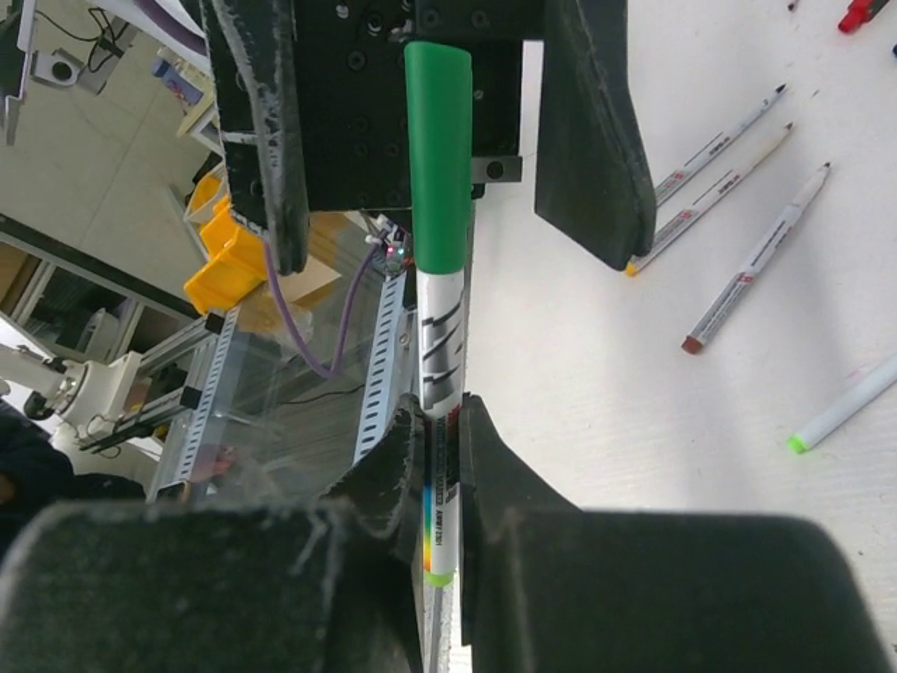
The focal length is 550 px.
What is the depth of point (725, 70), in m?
0.388
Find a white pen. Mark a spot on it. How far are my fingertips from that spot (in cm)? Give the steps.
Where the fingertips would meet: at (445, 405), depth ≈ 14.9 cm
White pen: at (708, 325), depth ≈ 30.9 cm
Forward = object depth - fingertip depth = 30.9 - 14.9 = 16.0 cm
Right of the fingertips ≈ 14.8 cm
Down from the fingertips ≈ -2.6 cm
Straight-line distance = √(forward² + right² + down²) = √(16.0² + 14.8² + (-2.6)²) = 21.9 cm
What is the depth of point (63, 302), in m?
2.448
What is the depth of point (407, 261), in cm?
55.7
